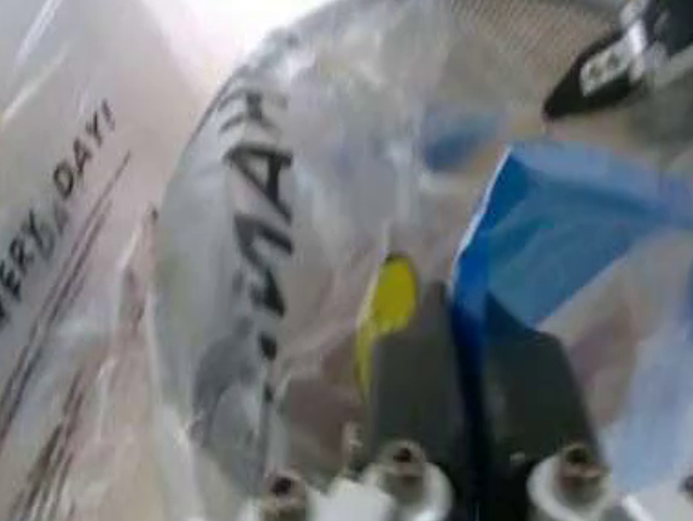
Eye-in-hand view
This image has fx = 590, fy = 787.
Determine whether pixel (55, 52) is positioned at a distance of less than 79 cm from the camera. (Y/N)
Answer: Y
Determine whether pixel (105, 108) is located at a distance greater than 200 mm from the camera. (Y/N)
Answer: Y
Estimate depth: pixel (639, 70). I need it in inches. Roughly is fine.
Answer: about 10 in
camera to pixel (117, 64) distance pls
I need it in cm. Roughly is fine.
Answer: about 40 cm
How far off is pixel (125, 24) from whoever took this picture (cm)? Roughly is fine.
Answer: about 40 cm
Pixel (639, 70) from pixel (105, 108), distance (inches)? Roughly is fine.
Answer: about 12 in
